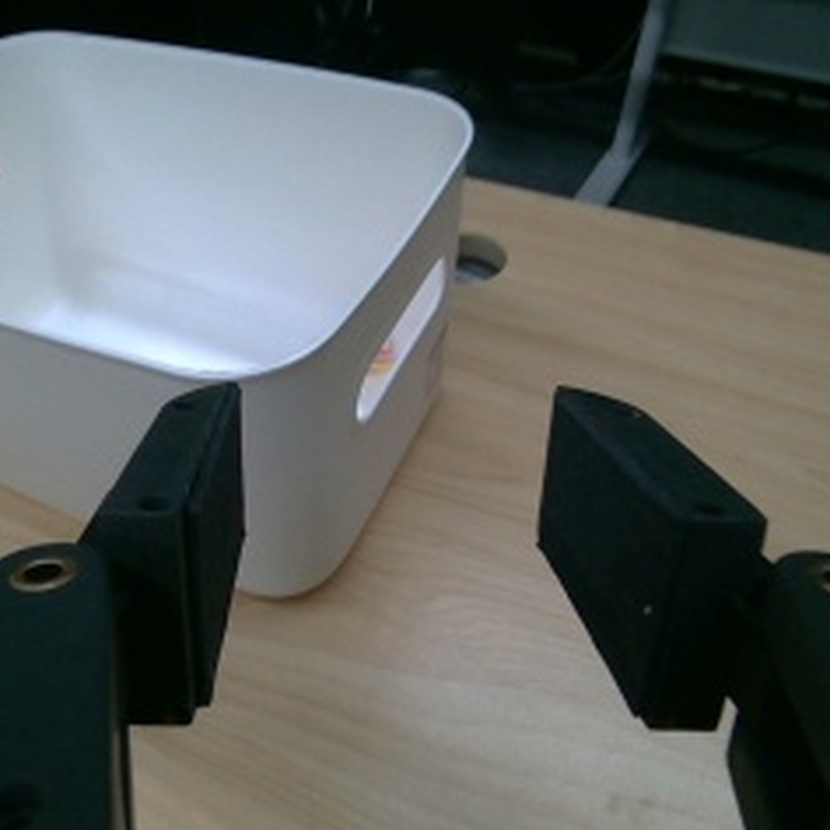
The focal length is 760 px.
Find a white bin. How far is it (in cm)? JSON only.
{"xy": [194, 239], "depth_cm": 43.2}
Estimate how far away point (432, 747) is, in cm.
28.6
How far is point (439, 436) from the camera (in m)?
0.38
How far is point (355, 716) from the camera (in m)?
0.29
